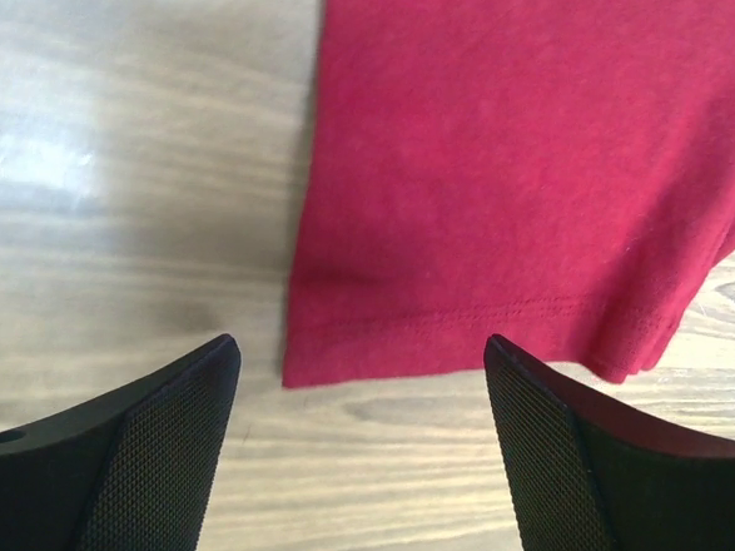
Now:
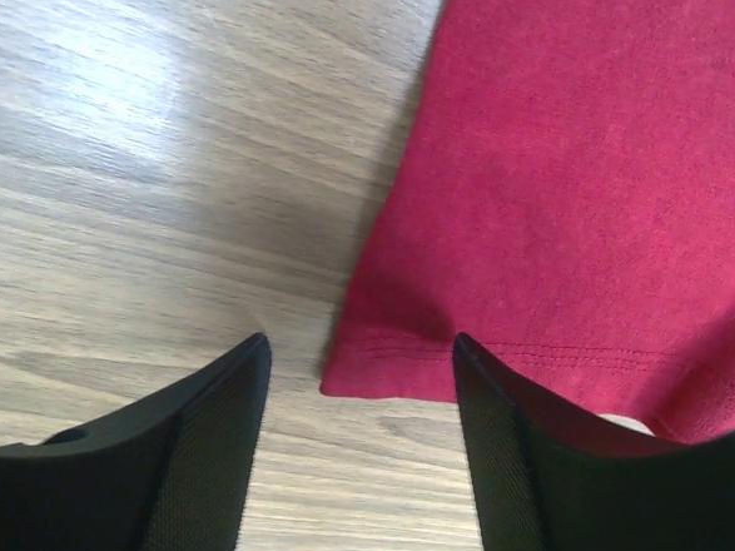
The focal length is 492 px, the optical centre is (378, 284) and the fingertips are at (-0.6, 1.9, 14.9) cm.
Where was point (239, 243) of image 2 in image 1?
[183, 258]
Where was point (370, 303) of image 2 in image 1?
[312, 294]
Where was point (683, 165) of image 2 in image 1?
[550, 128]
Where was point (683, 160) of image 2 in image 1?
[549, 123]
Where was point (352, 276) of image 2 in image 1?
[291, 271]
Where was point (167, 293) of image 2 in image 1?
[123, 317]
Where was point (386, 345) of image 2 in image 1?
[335, 331]
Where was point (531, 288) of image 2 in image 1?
[451, 256]
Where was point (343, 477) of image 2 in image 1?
[323, 473]
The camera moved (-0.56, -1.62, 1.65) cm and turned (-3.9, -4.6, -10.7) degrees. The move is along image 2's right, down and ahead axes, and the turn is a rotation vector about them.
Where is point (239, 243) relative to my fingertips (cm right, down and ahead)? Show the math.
Match in image 1: (183, 258)
Lens distortion: small
With the camera's turn undone = (183, 258) rotated by (3.9, 4.6, 10.7) degrees = (237, 194)
Shift in y = 194 − 243 = -49 px
Pixels from centre = 194 − 284 = -90 px
Depth = (focal length × move down − pixels from centre × move ahead) / shift = (492 × (-1.62) − (-90) × 1.65) / (-49) = (-797.04 − (-148.5)) / (-49) = -648.54 / (-49) = 13.2 cm
Right of the camera = (x − centre x) × depth / focal length = (239 − 378) × 13.2 / 492 = -3.7 cm
Down from the camera = (y − centre y) × depth / focal length = (243 − 284) × 13.2 / 492 = -1.1 cm
From the fingertips = (right, down, depth) − fingertips = (-3.7, -1.1, 13.2) − (-0.6, 1.9, 14.9) = (-3.1, -3.0, -1.7) cm
Would closing now pinch that exact spot? no
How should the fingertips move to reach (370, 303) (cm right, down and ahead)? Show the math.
Match in image 1: (312, 294)
Lens distortion: small
With the camera's turn undone = (312, 294) rotated by (3.9, 4.6, 10.7) degrees = (354, 252)
Shift in y = 252 − 303 = -51 px
Pixels from centre = 252 − 284 = -32 px
Depth = (focal length × move down − pixels from centre × move ahead) / shift = (492 × (-1.62) − (-32) × 1.65) / (-51) = (-797.04 − (-52.8)) / (-51) = -744.24 / (-51) = 14.6 cm
Right of the camera = (x − centre x) × depth / focal length = (370 − 378) × 14.6 / 492 = -0.2 cm
Down from the camera = (y − centre y) × depth / focal length = (303 − 284) × 14.6 / 492 = 0.6 cm
From the fingertips = (right, down, depth) − fingertips = (-0.2, 0.6, 14.6) − (-0.6, 1.9, 14.9) = (0.4, -1.3, -0.3) cm
Would closing now pinch that exact spot? maybe
